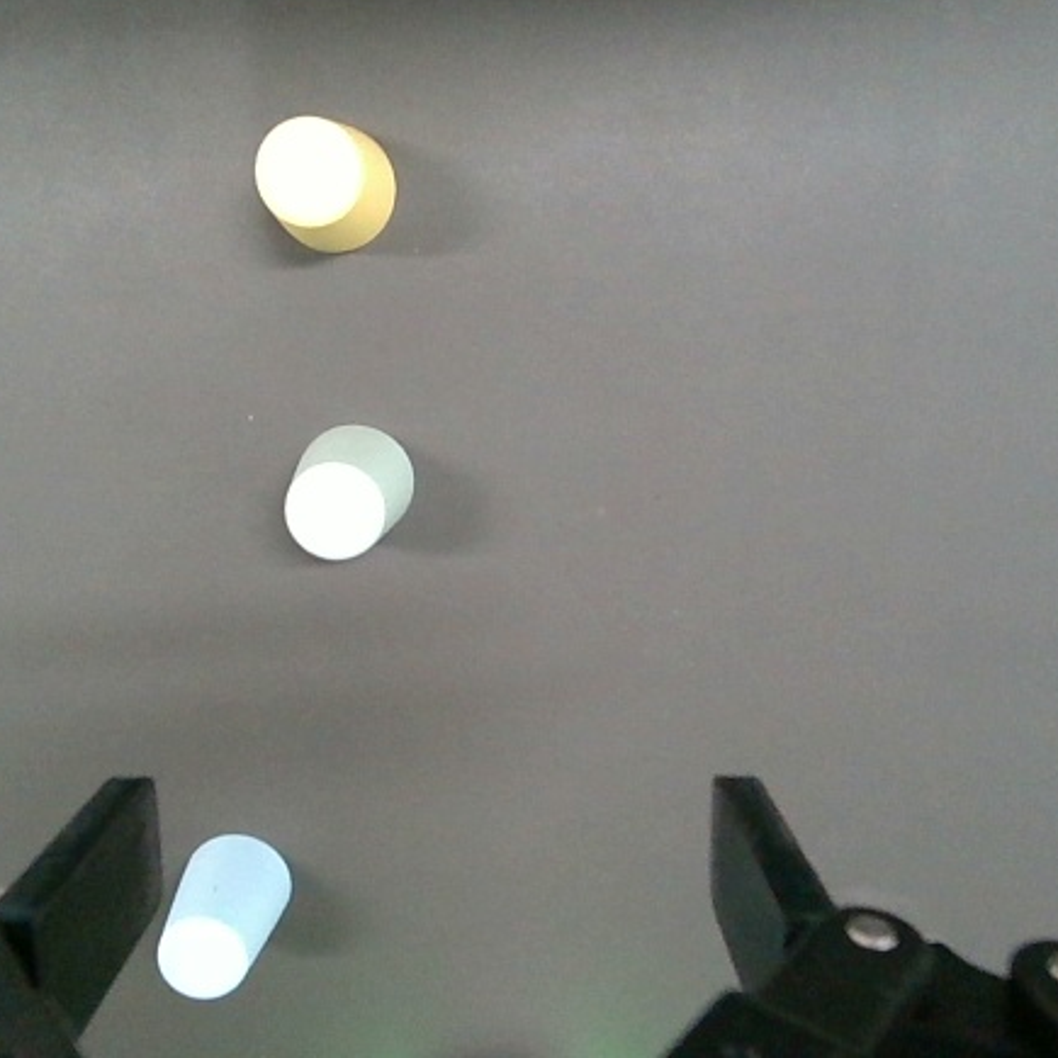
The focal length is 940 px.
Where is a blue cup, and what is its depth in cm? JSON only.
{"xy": [222, 918], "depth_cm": 58.4}
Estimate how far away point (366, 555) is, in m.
0.618
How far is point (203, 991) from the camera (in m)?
0.584
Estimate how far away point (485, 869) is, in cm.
66.0
